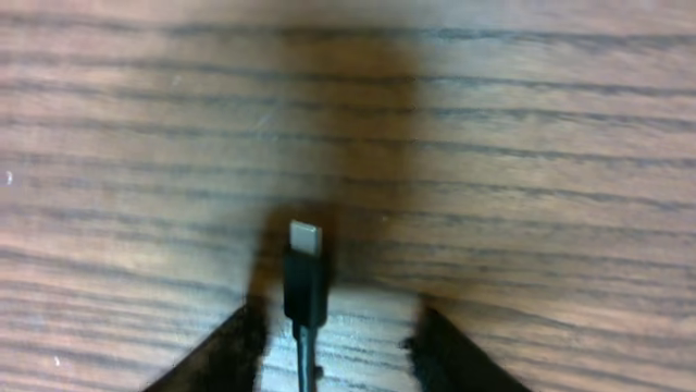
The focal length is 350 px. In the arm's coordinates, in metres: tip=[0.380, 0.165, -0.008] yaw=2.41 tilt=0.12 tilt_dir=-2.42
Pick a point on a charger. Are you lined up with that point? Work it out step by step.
Charger: at (307, 271)
Going straight down, the gripper lands at: (344, 316)
Gap right in the picture ≈ -0.009 m
Gap up in the picture ≈ 0.017 m
Picture right, in the arm's axes = (cos(yaw), sin(yaw)) = (cos(2.41), sin(2.41)) = (-0.744, 0.668)
Picture up, in the arm's axes = (-sin(yaw), cos(yaw)) = (-0.668, -0.744)
Move = gap right * picture right + gap up * picture up = -0.009 * (-0.744, 0.668) + 0.017 * (-0.668, -0.744) = (-0.005, -0.019) m
New position = tip + move = (0.380, 0.165) + (-0.005, -0.019) = (0.375, 0.146) m
Distance to move = sqrt((-0.005)^2 + (-0.019)^2) = 0.01965 m
Lined up (within 0.02 m)? 0.01965 < 0.02, so yes
